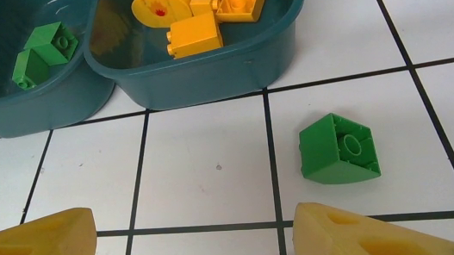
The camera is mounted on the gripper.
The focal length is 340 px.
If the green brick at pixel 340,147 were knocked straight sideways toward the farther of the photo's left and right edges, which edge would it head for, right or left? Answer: Left
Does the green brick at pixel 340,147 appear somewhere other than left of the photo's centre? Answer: Yes
